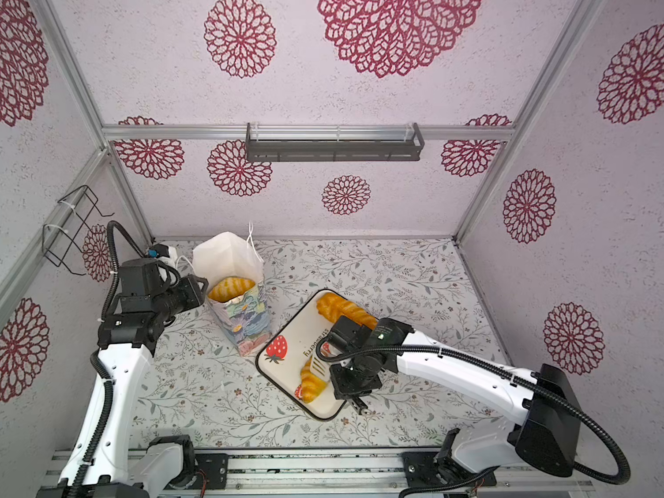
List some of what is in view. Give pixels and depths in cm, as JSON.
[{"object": "fake croissant", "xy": [227, 287], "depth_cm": 93.4}, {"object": "white floral paper bag", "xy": [234, 279], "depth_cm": 94.5}]
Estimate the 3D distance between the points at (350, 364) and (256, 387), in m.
0.335
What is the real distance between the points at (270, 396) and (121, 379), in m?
0.491
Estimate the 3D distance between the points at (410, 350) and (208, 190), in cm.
86.0
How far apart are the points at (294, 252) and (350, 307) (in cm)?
31.6
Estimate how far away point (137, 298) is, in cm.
55.0
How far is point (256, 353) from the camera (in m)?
0.938
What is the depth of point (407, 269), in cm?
115.0
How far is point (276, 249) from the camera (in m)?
1.217
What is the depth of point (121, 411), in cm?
43.0
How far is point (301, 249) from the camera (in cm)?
120.9
